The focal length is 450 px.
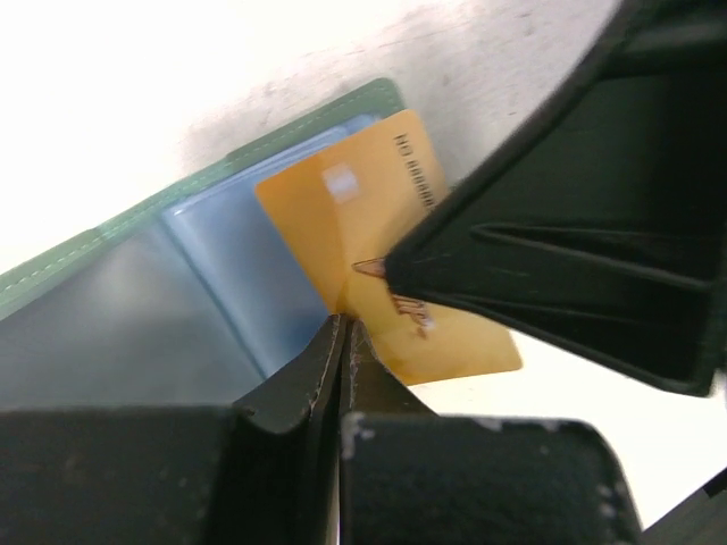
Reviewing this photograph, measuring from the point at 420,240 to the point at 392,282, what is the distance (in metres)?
0.018

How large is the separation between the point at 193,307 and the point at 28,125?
66 millimetres

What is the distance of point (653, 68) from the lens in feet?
0.222

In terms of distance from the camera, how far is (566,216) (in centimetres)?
9.2

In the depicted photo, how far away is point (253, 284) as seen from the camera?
5.61 inches

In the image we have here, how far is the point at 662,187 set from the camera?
0.258 ft

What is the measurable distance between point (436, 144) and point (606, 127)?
0.268 feet

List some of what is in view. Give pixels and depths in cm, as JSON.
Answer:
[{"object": "card holder", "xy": [138, 324], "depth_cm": 13.9}, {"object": "thin gold-tan credit card", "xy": [375, 217], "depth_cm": 12.8}]

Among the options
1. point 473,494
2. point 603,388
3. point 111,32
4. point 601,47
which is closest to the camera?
point 473,494

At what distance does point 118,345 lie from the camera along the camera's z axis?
0.455 ft

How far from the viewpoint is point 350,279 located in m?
0.140

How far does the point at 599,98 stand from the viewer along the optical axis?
76 mm

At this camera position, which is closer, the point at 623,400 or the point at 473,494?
the point at 473,494

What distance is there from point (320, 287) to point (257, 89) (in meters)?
0.064

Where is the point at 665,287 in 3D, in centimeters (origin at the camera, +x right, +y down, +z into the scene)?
(5.9, 0.2, 8.6)

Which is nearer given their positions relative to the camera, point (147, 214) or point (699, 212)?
point (699, 212)

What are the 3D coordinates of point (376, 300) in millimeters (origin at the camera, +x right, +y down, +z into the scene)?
(5, 7, 141)

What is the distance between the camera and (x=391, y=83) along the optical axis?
0.145m
